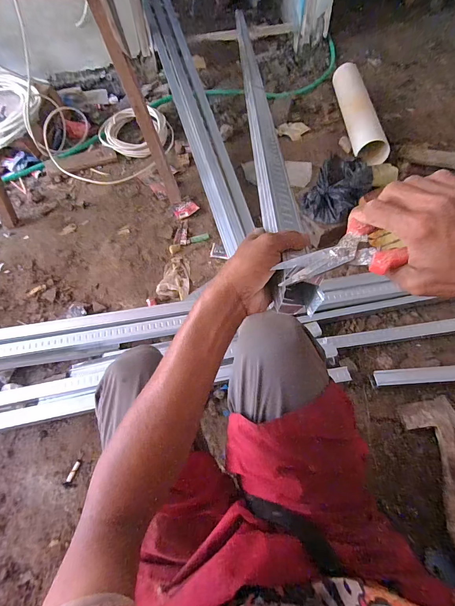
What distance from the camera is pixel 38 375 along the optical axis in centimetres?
85.1

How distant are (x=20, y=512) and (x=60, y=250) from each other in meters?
0.769

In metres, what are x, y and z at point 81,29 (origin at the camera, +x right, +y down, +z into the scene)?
(-0.693, -1.301, 1.459)

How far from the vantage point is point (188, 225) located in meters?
1.115

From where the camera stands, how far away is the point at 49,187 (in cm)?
124.4

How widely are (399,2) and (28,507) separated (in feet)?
9.431

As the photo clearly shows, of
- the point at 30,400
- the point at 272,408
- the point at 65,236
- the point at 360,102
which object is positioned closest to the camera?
the point at 272,408

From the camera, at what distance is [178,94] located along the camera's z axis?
4.289ft

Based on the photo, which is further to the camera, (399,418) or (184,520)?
(399,418)

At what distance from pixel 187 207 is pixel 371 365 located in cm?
81.4

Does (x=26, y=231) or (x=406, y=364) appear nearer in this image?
(x=406, y=364)

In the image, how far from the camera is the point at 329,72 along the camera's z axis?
4.840ft

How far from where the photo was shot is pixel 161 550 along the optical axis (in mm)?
365

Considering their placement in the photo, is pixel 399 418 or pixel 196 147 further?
pixel 196 147

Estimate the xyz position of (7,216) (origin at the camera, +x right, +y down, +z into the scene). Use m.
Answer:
(-0.781, -0.309, 1.092)

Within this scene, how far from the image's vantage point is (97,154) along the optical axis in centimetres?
136.1

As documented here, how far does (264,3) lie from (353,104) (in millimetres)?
1464

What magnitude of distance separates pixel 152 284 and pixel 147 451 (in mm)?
756

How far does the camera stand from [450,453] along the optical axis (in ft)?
2.072

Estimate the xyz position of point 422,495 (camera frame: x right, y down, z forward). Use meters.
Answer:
(0.389, 0.385, 0.615)

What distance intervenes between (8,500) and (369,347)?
90.4 cm

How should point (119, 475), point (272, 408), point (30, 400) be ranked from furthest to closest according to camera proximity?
point (30, 400), point (272, 408), point (119, 475)

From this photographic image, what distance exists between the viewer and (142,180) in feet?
4.187
